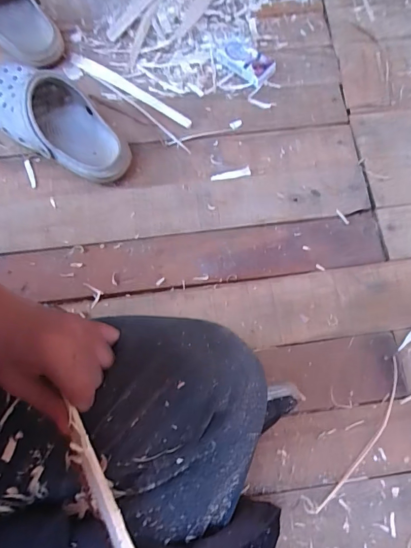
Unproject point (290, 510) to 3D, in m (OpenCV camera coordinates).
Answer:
(0.103, 0.288, 0.452)

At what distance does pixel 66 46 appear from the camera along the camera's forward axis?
0.819m

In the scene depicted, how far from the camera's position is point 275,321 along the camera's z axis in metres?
0.561

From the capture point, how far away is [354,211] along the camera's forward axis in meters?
0.631

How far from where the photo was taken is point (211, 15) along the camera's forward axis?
814 millimetres

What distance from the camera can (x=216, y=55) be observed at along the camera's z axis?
76.7 cm

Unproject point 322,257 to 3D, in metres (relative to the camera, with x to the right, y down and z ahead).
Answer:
(0.178, -0.022, 0.598)

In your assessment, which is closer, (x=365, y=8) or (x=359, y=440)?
(x=359, y=440)

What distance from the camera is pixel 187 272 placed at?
0.611 metres

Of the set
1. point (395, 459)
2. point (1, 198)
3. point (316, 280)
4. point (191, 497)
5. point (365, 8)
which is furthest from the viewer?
point (365, 8)

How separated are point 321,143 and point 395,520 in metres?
0.570

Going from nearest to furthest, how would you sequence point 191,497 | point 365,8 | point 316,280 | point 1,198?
point 191,497, point 316,280, point 1,198, point 365,8

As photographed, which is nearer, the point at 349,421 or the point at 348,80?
the point at 349,421

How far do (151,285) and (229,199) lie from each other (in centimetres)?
17.9

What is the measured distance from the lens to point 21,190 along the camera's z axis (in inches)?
27.70

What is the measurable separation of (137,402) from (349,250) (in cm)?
41.4

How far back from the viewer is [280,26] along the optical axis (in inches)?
31.39

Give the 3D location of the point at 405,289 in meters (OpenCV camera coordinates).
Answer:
(0.293, 0.025, 0.563)

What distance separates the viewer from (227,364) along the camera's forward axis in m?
0.311

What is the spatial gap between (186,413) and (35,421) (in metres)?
0.130

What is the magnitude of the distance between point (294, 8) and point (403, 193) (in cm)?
43.8

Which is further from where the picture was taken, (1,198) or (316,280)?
(1,198)

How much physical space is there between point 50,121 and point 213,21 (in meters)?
0.354
